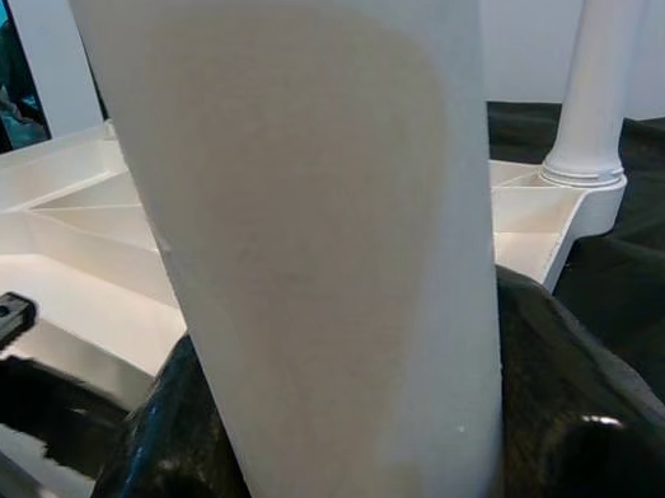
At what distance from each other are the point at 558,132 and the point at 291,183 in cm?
37.6

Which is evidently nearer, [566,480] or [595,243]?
[566,480]

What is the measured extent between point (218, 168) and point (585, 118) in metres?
0.372

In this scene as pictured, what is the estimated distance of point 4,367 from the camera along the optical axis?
154 millimetres

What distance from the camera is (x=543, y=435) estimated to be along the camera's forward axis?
0.190 ft

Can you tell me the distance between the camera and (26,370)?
15.7 cm

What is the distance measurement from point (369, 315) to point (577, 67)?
1.201 feet

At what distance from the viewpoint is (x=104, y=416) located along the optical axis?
0.523ft

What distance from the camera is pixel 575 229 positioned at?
373 mm

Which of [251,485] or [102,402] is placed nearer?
[251,485]

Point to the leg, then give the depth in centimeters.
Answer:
(308, 249), 5.2 centimeters

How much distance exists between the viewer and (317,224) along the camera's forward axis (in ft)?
0.169

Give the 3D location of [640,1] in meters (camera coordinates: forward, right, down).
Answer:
(0.332, 0.194, -0.156)

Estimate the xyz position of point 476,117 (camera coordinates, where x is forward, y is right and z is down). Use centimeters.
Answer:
(5.6, 1.5, -1.4)

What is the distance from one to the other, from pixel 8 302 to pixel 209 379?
137 millimetres

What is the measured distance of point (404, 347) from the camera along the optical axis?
2.17 inches

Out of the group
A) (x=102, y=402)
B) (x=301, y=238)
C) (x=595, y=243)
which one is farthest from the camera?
(x=595, y=243)

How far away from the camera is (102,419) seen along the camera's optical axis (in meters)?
0.158
